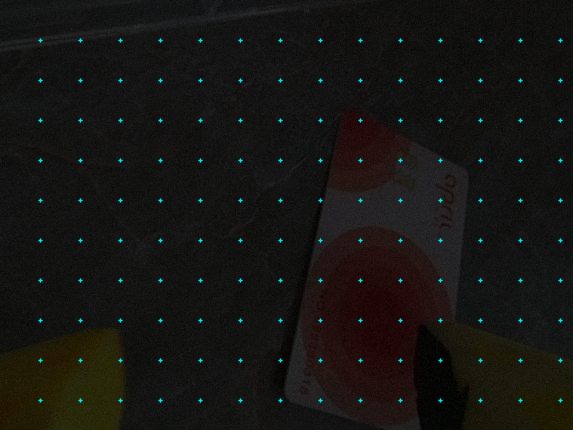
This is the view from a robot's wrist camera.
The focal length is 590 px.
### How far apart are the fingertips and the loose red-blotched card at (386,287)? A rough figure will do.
9 cm

